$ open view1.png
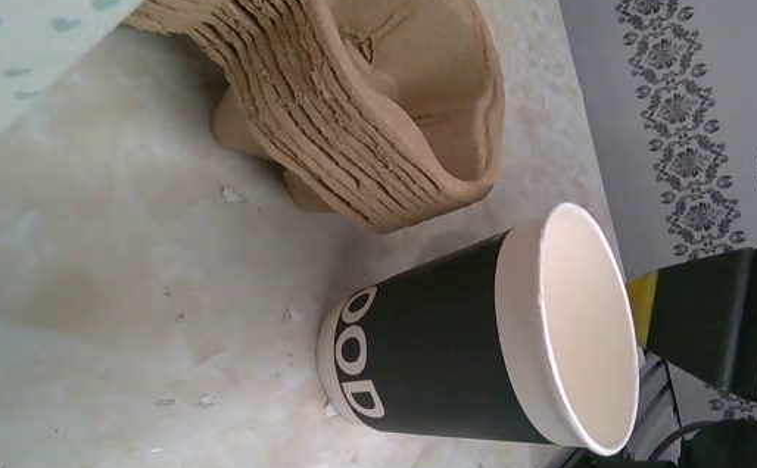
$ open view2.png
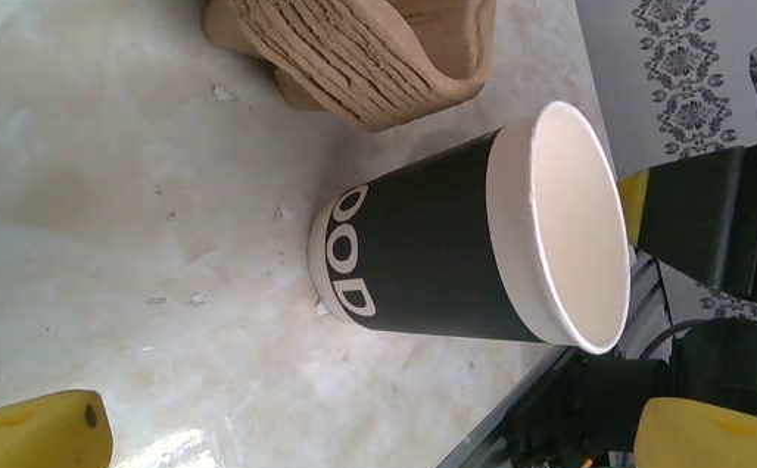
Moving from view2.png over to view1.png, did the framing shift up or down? Up.
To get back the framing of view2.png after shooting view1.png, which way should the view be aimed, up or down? Down.
